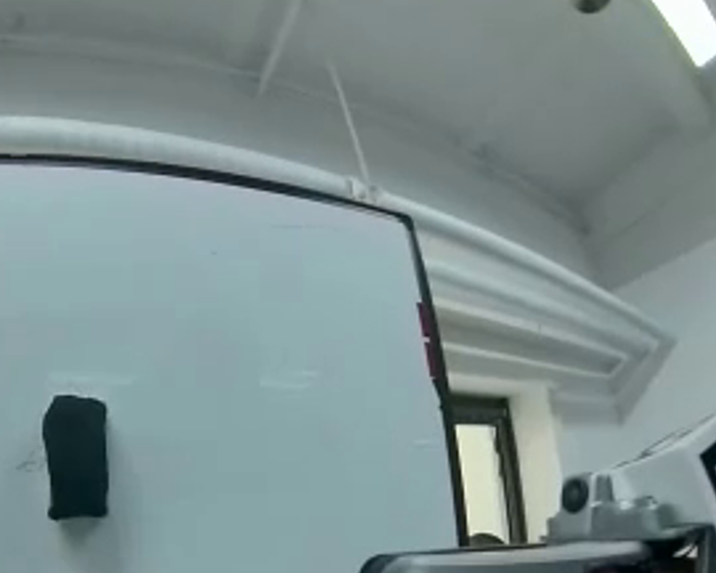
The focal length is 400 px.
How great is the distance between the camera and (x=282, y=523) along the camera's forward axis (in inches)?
14.67

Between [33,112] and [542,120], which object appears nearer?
[33,112]

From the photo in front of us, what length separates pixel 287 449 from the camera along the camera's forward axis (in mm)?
421

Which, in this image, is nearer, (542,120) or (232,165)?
(232,165)

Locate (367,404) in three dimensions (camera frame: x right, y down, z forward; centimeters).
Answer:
(1.5, 15.0, 50.8)

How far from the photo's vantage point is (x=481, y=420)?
2406 millimetres

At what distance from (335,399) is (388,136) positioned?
2.184 metres

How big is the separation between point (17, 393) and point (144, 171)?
0.352m

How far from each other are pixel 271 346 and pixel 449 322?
5.624 ft

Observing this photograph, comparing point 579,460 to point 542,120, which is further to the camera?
point 542,120

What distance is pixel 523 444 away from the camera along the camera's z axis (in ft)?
7.679

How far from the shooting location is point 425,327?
0.632m

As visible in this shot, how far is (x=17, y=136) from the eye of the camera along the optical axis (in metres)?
0.711

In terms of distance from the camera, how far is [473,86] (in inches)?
94.64

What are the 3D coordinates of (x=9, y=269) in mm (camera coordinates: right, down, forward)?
(-388, -49, 363)

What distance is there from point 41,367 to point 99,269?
0.455ft

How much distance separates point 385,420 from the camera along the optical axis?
51.1 cm

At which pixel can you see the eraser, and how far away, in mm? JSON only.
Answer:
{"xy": [75, 454], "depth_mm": 273}
